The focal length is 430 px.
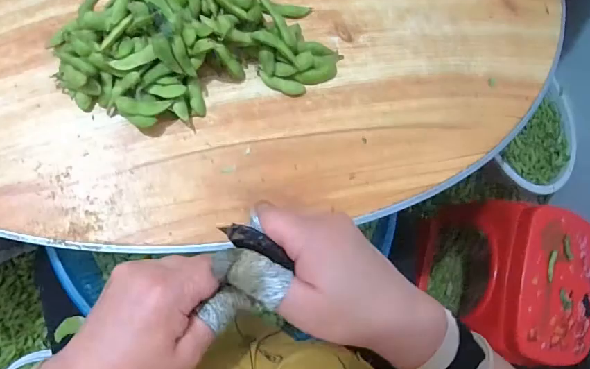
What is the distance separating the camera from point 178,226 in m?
0.312

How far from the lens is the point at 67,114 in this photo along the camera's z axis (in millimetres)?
312

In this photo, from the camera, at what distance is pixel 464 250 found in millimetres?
1224

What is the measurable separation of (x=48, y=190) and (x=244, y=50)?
0.643 ft

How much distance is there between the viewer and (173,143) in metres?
0.322

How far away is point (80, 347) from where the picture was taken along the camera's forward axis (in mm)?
209

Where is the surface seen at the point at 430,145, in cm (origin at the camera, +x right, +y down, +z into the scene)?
(12.3, -3.7, 36.8)

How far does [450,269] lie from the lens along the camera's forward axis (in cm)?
119.7

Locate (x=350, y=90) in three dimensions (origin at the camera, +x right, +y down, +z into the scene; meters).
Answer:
(0.051, -0.080, 0.361)

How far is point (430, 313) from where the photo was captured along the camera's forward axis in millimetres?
247

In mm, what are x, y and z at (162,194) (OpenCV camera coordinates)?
(-100, 7, 313)

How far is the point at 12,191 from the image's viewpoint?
289 millimetres

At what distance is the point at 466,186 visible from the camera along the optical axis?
3.619 ft
